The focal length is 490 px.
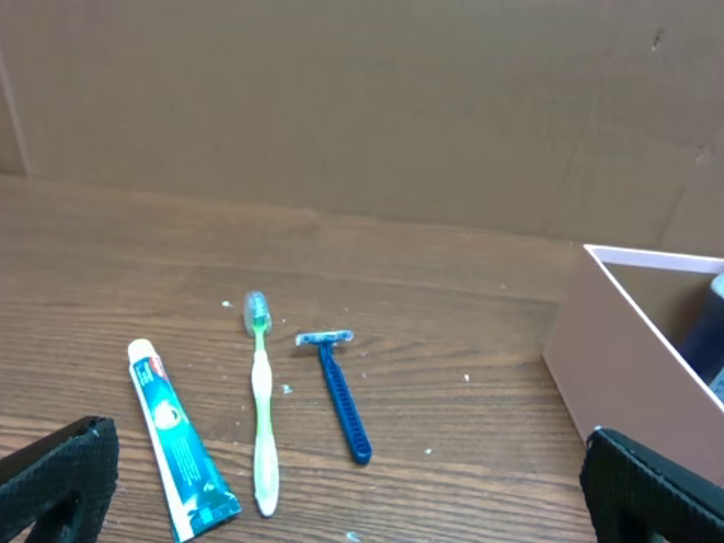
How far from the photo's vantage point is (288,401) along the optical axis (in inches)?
13.03

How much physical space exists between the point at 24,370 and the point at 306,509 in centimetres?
21.9

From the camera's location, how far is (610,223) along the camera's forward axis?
62.5cm

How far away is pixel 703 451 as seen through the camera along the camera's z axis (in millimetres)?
224

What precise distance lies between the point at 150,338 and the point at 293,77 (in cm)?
33.0

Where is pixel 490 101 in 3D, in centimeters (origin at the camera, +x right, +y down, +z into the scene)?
(14.4, -19.0, 55.2)

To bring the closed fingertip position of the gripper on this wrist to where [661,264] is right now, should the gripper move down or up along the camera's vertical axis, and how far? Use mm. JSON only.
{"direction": "up", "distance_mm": 39}

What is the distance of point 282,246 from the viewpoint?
1.727 ft

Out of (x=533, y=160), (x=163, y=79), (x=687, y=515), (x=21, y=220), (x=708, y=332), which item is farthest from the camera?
(x=533, y=160)

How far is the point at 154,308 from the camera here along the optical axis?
1.321ft

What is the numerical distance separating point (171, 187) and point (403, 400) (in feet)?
1.41

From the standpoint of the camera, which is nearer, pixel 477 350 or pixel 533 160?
pixel 477 350

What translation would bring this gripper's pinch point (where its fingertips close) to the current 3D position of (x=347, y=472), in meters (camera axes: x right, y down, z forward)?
(-0.005, 0.085, 0.193)

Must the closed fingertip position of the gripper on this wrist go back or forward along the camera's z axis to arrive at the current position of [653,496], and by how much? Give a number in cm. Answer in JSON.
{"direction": "back", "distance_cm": 2.0}

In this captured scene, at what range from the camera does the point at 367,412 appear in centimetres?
33.2

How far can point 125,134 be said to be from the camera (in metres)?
0.58

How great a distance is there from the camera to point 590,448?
0.09 metres

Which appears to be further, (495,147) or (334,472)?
(495,147)

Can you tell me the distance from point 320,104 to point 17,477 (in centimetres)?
53.7

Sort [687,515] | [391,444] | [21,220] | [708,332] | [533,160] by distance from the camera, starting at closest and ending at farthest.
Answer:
[687,515]
[391,444]
[708,332]
[21,220]
[533,160]

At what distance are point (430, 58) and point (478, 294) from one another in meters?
0.26

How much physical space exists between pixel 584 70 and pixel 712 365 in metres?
0.34

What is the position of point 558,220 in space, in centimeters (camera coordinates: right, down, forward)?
(24.8, -6.4, 62.5)

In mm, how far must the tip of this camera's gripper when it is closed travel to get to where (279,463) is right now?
212

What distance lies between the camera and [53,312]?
38.3 cm

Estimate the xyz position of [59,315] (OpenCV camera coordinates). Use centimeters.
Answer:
(-24.1, 3.5, 38.0)

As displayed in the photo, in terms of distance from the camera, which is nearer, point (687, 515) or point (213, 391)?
point (687, 515)
